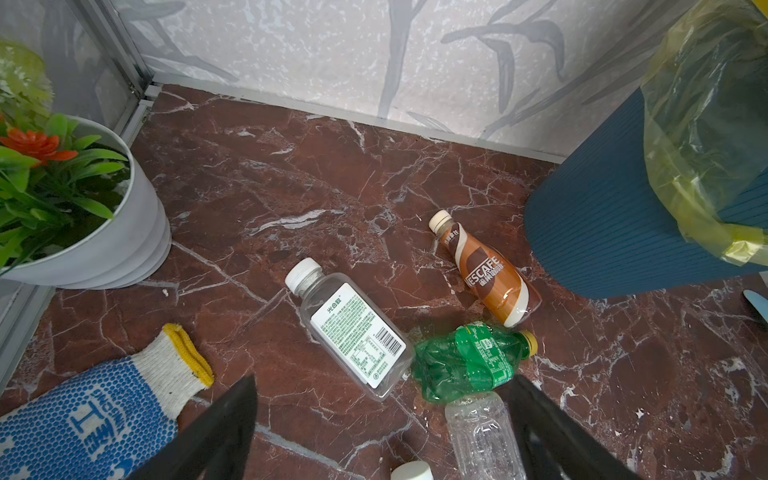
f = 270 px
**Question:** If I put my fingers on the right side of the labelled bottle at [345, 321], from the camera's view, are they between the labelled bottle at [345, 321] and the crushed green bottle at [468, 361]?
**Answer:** Yes.

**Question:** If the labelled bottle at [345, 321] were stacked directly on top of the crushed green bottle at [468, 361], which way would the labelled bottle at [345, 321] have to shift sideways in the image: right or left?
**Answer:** Right.

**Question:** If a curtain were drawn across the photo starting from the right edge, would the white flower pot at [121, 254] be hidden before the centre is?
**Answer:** No.

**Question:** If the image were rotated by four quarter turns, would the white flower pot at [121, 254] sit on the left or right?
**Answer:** Left.

